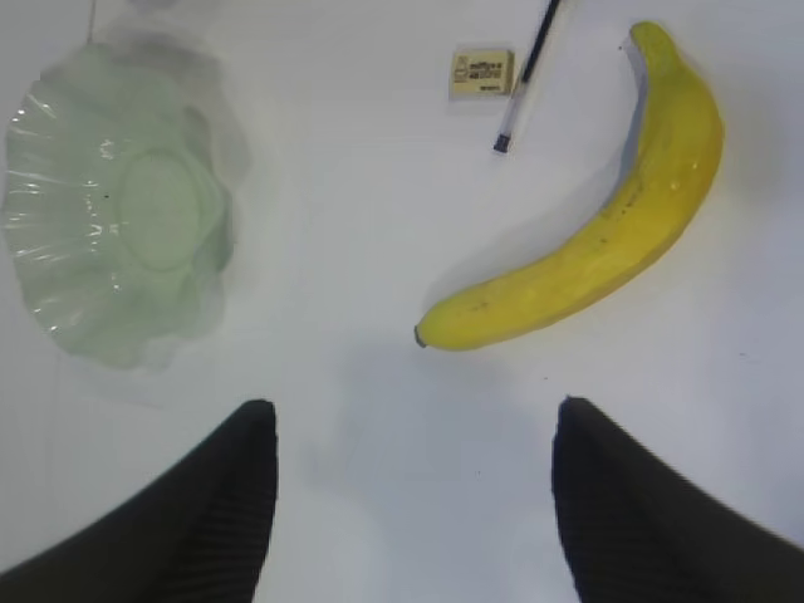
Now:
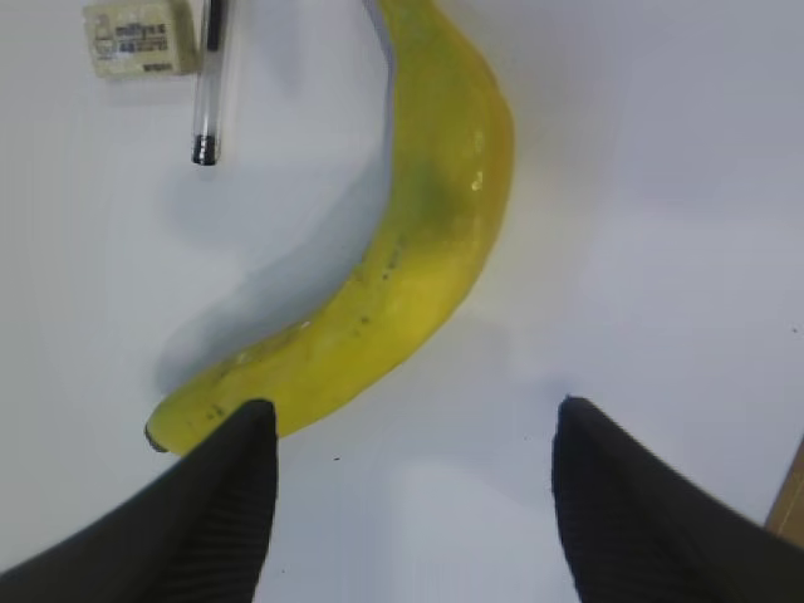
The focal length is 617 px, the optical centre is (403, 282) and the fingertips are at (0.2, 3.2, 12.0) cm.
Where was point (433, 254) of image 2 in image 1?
[659, 201]
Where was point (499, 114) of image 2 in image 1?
[716, 128]
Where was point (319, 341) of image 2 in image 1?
[568, 255]
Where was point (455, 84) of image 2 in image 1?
[690, 101]
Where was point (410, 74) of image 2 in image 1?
[659, 94]
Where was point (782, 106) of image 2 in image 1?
out of view
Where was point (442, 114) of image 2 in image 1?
[679, 118]
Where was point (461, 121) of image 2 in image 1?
[691, 125]
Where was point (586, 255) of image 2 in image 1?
[760, 241]
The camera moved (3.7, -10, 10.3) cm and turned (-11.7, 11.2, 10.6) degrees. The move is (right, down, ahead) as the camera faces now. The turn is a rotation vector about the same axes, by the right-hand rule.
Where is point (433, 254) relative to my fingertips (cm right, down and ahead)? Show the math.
Same point in image 1: (659, 201)
Lens distortion: small
Corrected for the turn = (659, 201) rotated by (11.7, -11.2, -10.6) degrees = (506, 41)
Disparity in y = 41 − 254 = -213 px
Pixels from centre = 41 − 282 = -241 px
Depth = (focal length × move down − pixels from centre × move ahead) / disparity = (617 × (-10) − (-241) × 10.3) / (-213) = (-6170 − (-2482.3)) / (-213) = -3687.7 / (-213) = 17.3 cm
Right of the camera = (x − centre x) × depth / focal length = (433 − 403) × 17.3 / 617 = 0.8 cm
Down from the camera = (y − centre y) × depth / focal length = (254 − 282) × 17.3 / 617 = -0.8 cm
Offset = (right, down, depth) − fingertips = (0.8, -0.8, 17.3) − (0.2, 3.2, 12.0) = (0.6, -4.0, 5.3) cm
Between the fingers? no
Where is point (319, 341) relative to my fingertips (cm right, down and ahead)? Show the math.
Same point in image 1: (568, 255)
Lens distortion: small
Corrected for the turn = (568, 255) rotated by (11.7, -11.2, -10.6) degrees = (428, 110)
Disparity in y = 110 − 341 = -231 px
Pixels from centre = 110 − 282 = -172 px
Depth = (focal length × move down − pixels from centre × move ahead) / disparity = (617 × (-10) − (-172) × 10.3) / (-231) = (-6170 − (-1771.6)) / (-231) = -4398.4 / (-231) = 19.0 cm
Right of the camera = (x − centre x) × depth / focal length = (319 − 403) × 19.0 / 617 = -2.6 cm
Down from the camera = (y − centre y) × depth / focal length = (341 − 282) × 19.0 / 617 = 1.8 cm
Offset = (right, down, depth) − fingertips = (-2.6, 1.8, 19.0) − (0.2, 3.2, 12.0) = (-2.8, -1.4, 7.0) cm
Between the fingers? no
